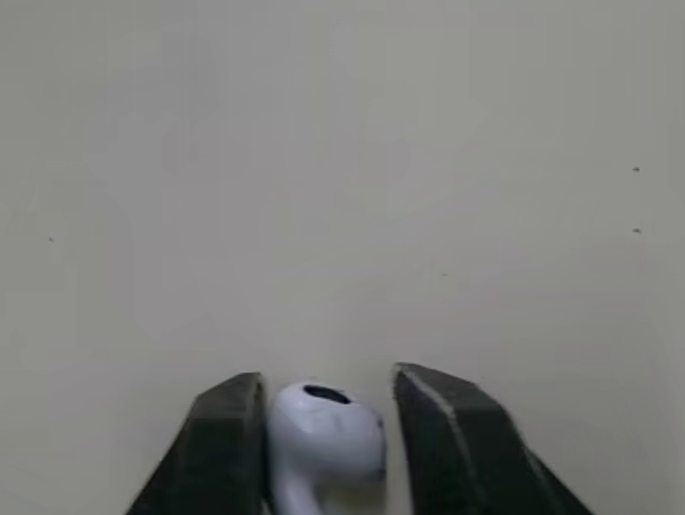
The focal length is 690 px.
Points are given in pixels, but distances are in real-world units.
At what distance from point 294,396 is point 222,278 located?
0.087ft

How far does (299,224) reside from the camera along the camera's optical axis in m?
0.11

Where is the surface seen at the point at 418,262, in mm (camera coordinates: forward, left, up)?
(109, -12, -1)

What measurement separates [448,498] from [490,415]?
0.035 feet

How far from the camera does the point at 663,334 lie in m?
0.11

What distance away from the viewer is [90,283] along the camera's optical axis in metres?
0.11

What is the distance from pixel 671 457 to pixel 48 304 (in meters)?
0.10

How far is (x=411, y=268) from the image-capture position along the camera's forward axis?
0.11 meters

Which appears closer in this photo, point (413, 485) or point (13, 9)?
point (413, 485)

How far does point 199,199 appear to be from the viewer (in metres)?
0.11

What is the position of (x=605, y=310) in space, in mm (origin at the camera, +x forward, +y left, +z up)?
(108, -40, -8)

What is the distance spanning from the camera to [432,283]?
0.11 metres

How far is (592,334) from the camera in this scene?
10.7 cm

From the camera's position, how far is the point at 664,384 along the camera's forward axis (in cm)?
10.6

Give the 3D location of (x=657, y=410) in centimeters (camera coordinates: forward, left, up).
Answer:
(10.5, -4.7, -2.3)

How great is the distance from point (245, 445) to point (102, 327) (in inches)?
1.74

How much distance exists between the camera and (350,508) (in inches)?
3.76

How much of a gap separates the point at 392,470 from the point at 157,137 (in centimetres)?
6.5

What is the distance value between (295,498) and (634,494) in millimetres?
51
